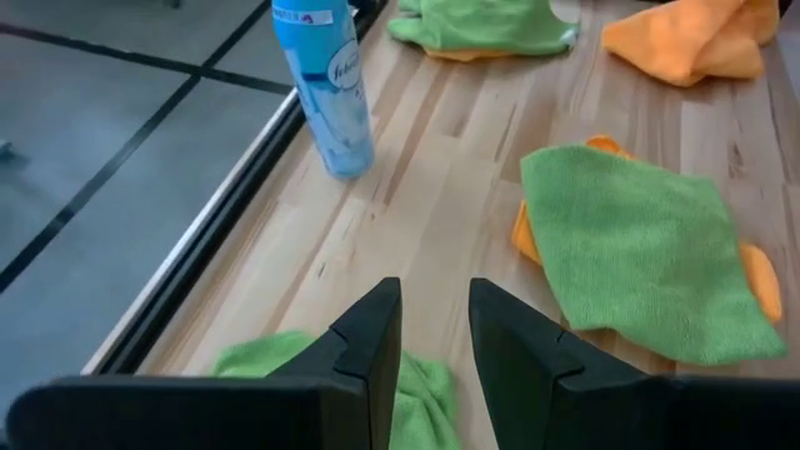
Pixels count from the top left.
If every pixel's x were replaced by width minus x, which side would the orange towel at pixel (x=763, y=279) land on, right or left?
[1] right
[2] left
[2]
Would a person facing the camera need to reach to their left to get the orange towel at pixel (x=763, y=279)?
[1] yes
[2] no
[1]
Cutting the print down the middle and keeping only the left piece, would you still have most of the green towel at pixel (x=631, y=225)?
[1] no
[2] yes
[1]
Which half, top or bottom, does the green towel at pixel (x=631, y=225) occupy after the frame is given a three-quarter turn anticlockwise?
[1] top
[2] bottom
[2]
